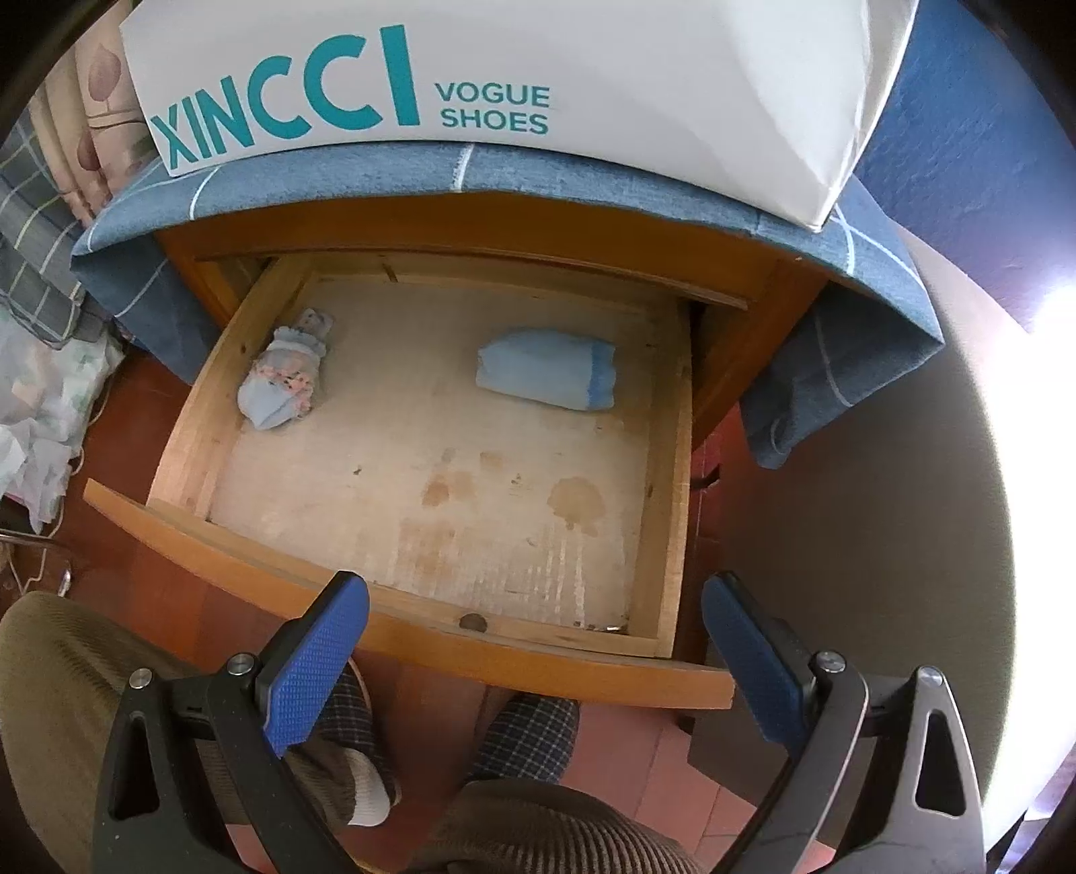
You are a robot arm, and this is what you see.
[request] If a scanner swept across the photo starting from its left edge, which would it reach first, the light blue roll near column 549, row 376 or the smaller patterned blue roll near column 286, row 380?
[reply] the smaller patterned blue roll
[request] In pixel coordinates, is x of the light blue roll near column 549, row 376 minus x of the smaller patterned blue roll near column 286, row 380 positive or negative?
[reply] positive
